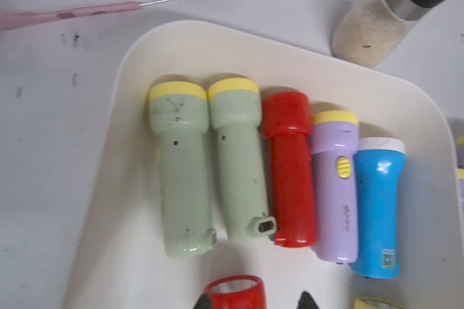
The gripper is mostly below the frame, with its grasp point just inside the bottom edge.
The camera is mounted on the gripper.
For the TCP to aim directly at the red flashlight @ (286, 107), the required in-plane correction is 2.7 centimeters to the right and 3.2 centimeters up.
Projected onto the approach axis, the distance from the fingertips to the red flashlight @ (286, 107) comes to 14.4 centimeters.
